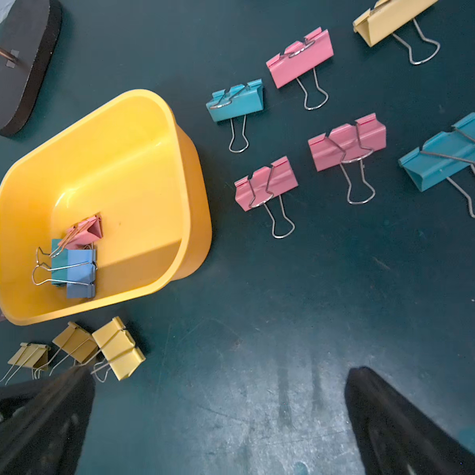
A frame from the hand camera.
Which vertical image direction should the gripper follow to keep its distance from the pink clip at (304, 55)? Answer: down
So in this frame, is the blue clip at (241, 101) off to the left or the right of the gripper? Answer: right
down or up in the image to bring the gripper closer to the blue clip at (241, 101)? Answer: up
In terms of horizontal position, does the gripper sit left of the pink clip at (304, 55)? Answer: yes
